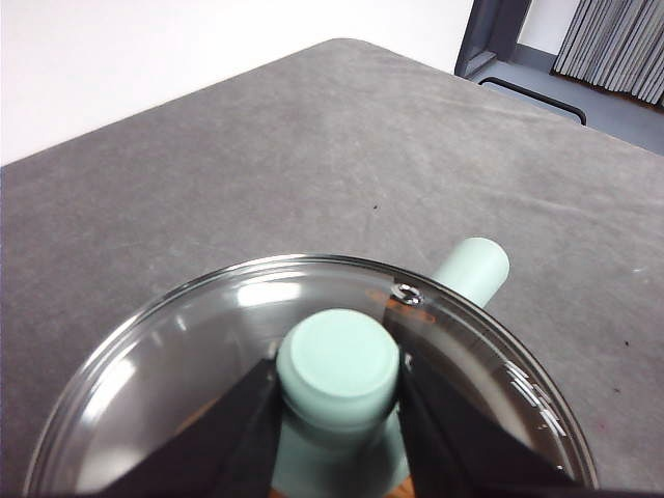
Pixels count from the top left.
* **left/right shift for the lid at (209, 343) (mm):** 49 to the left
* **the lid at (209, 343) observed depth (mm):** 172
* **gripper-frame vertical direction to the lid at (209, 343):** down
